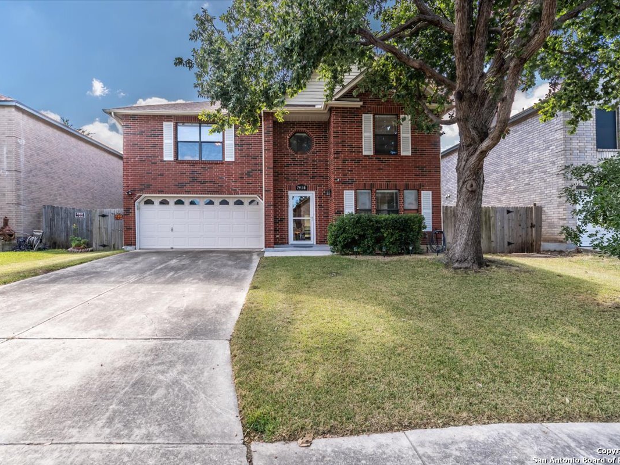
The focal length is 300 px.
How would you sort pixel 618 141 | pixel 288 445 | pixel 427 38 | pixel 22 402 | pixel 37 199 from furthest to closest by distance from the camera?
pixel 37 199 > pixel 618 141 > pixel 427 38 > pixel 22 402 > pixel 288 445

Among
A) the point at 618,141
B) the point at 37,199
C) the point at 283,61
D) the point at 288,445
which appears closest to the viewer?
the point at 288,445

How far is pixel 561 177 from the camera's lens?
36.3 ft

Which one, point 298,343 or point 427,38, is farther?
point 427,38

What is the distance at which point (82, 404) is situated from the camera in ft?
8.12

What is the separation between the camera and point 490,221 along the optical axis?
37.6 ft

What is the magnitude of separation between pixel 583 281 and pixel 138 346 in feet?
26.9

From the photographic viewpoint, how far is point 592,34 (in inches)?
282

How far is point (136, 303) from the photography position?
16.4ft

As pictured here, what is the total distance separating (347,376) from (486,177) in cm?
1651

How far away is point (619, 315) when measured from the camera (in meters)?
4.29

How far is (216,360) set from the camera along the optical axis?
318 cm

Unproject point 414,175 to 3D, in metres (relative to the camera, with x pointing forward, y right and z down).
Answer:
(11.33, 3.98, -2.17)

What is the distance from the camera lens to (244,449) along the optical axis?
201cm

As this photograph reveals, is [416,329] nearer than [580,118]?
Yes

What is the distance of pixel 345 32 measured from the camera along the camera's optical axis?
6.04m

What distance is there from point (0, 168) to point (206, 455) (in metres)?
16.8

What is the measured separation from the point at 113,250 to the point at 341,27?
1207cm

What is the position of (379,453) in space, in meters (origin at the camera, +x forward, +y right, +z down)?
(1.95, 0.46, 1.44)

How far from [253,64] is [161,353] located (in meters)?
6.59

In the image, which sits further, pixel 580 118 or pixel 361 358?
pixel 580 118

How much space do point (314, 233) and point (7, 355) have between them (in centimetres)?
968

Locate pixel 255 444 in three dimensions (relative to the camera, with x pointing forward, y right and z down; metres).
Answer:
(2.04, -0.37, 1.45)
